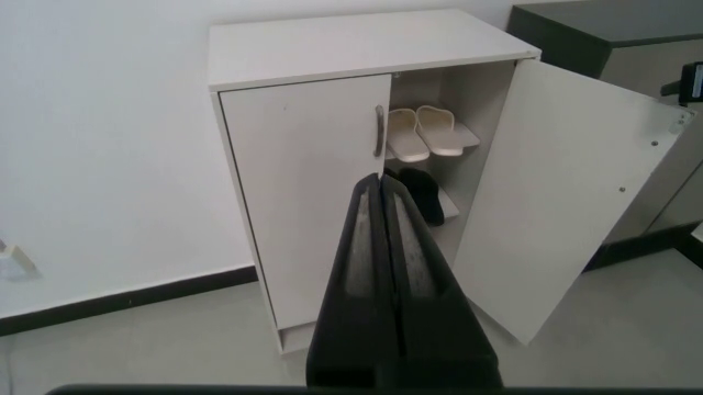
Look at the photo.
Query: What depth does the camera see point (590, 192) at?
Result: About 0.599 meters
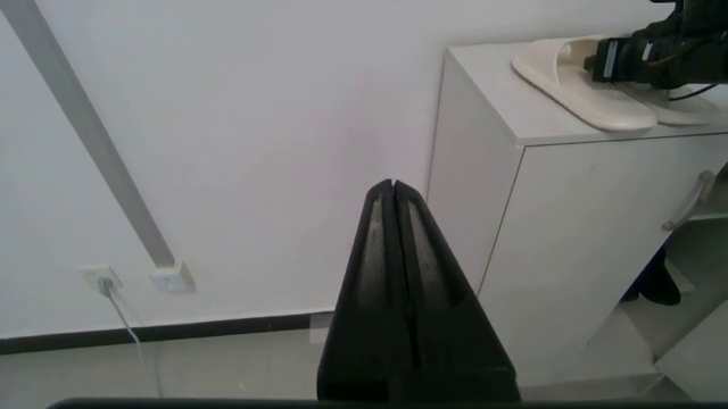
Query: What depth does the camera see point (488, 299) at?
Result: About 0.531 meters
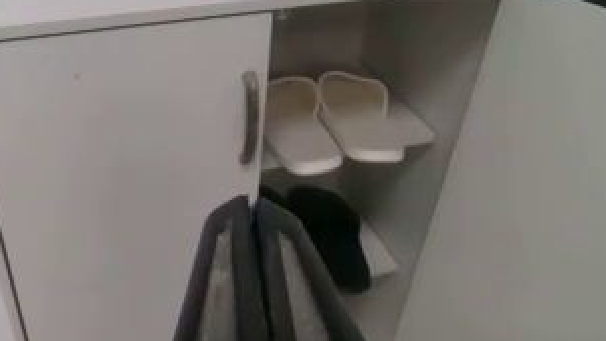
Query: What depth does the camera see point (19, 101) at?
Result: About 0.489 meters
